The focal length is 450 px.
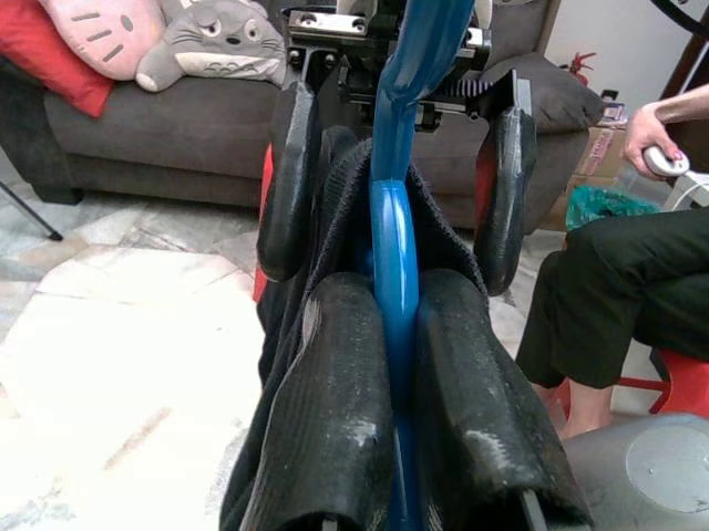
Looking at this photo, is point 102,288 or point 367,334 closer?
point 367,334

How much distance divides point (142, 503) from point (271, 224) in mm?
831

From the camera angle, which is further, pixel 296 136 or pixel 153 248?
pixel 153 248

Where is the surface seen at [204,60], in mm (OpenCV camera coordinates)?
(-453, -614, 1302)

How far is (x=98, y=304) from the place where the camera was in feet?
3.59

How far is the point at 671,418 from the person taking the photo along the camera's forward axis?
282 mm

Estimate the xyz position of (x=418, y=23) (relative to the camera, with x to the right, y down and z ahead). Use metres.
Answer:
(0.009, -0.037, 0.067)

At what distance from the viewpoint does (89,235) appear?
129.7cm

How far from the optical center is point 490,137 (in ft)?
0.56

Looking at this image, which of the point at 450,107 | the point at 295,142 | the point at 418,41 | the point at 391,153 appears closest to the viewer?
the point at 418,41

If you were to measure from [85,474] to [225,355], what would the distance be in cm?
34.2

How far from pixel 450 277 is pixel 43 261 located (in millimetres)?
1390

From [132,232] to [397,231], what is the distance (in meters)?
1.43

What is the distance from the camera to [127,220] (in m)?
1.38

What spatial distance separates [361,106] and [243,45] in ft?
4.38

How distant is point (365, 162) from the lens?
11.1cm

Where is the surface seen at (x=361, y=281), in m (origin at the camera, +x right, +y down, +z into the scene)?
(0.001, 0.003, 0.088)

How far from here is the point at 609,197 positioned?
1.33 m

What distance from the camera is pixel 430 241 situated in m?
0.11

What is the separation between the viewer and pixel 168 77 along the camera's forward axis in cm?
126.0

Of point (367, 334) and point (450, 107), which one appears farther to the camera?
point (450, 107)

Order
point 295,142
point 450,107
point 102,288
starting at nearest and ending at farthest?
point 295,142 → point 450,107 → point 102,288

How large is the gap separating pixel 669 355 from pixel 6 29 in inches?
63.19
